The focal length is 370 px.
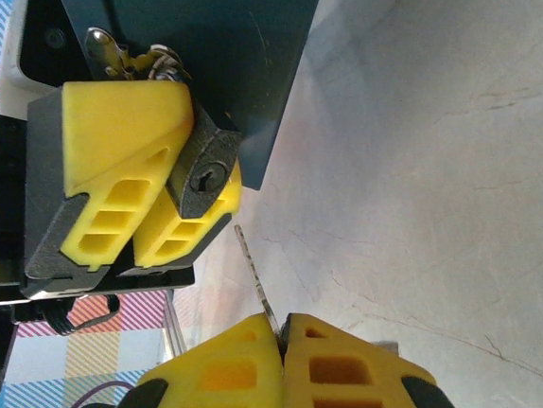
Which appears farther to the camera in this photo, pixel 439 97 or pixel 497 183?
pixel 439 97

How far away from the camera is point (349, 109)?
200mm

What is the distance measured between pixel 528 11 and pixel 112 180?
0.444ft

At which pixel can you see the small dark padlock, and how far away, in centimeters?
(203, 172), 10.4 centimeters

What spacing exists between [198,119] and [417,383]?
79 millimetres

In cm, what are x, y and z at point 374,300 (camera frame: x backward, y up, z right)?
(-17.1, -4.4, 4.7)

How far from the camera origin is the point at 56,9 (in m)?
0.154

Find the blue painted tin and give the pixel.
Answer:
(215,44)

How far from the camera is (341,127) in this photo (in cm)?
20.5

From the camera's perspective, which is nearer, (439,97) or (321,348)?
(321,348)

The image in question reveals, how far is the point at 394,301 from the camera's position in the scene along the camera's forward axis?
159mm

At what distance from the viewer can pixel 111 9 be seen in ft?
0.338

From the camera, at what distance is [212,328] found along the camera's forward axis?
1.346 feet

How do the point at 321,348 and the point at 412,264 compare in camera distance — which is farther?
the point at 412,264

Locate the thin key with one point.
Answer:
(255, 276)

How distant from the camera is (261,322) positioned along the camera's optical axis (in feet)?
0.281

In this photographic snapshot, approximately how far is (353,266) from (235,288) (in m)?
0.185

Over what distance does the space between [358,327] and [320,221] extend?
0.064m

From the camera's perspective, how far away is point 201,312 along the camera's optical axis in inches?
18.11

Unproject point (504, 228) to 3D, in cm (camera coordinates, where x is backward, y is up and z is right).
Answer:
(-11.7, -0.8, 7.4)
